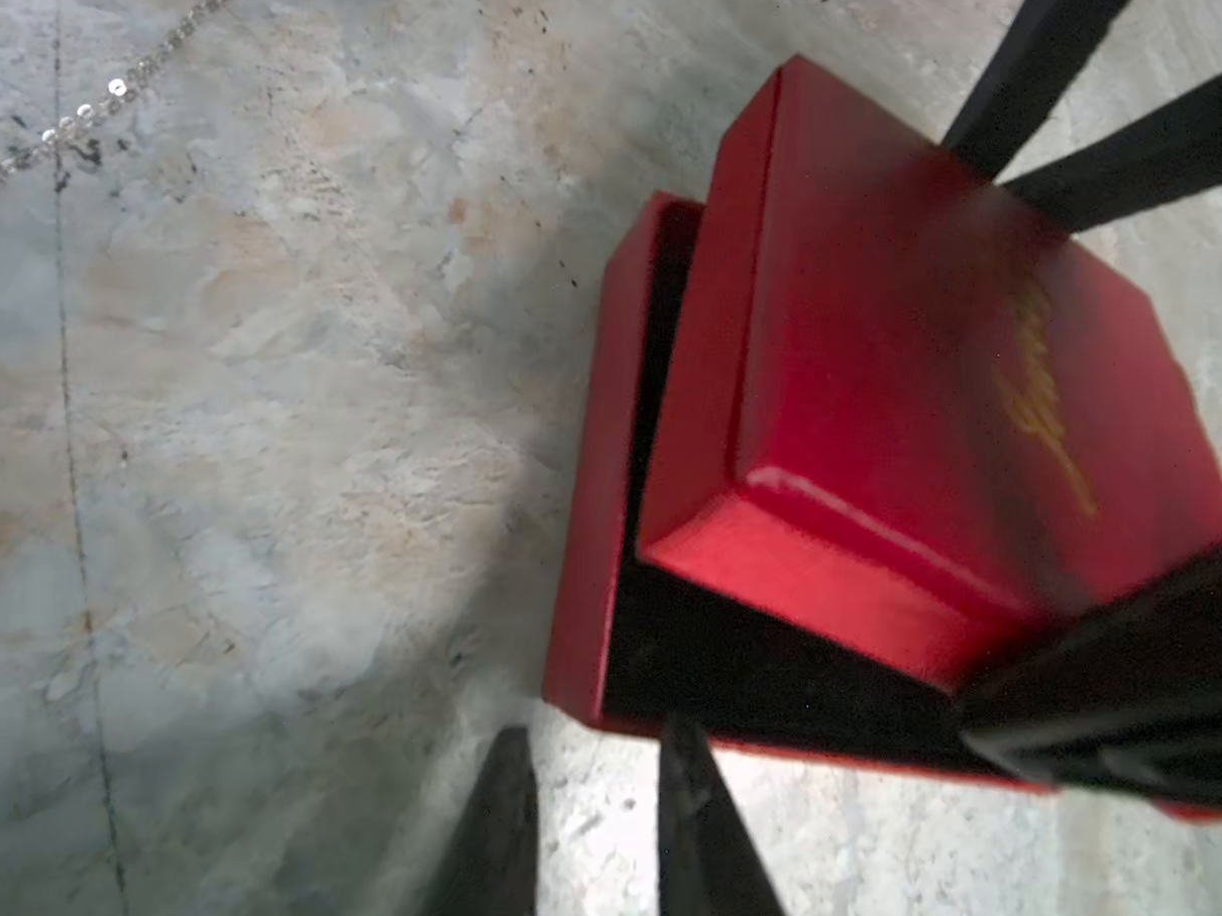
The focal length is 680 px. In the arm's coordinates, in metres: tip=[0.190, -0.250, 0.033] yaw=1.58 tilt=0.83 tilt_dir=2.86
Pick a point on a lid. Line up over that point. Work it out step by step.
Lid: pixel (894, 371)
Going straight down, the gripper lands at: (586, 741)
Gap right in the picture: about 0.029 m
Gap up in the picture: about 0.044 m
Picture right, in the arm's axes = (cos(yaw), sin(yaw)) = (cos(1.58), sin(1.58)) = (-0.009, 1.000)
Picture up, in the arm's axes = (-sin(yaw), cos(yaw)) = (-1.000, -0.009)
Move = gap right * picture right + gap up * picture up = 0.029 * (-0.009, 1.000) + 0.044 * (-1.000, -0.009) = (-0.044, 0.029) m
New position = tip + move = (0.190, -0.250) + (-0.044, 0.029) = (0.146, -0.221) m
Length of the move = sqrt((-0.044)^2 + 0.029^2) = 0.053 m
Already lined up (within 0.02 m)? 0.053 >= 0.02, so no
